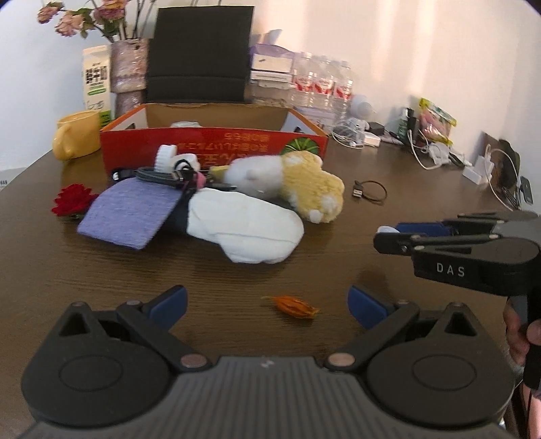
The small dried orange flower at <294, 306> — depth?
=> 17.5 centimeters.
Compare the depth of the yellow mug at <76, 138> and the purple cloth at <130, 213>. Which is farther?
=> The yellow mug.
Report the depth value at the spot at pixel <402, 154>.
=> 63.6 centimeters.
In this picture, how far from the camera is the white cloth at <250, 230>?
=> 21.6 centimeters.
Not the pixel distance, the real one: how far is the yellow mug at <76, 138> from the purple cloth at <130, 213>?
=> 31.2 centimeters.
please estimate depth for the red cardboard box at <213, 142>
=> 32.0 centimeters.
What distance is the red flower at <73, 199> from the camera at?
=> 21.6 centimeters.
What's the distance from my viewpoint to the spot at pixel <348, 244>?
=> 26.2 centimeters.
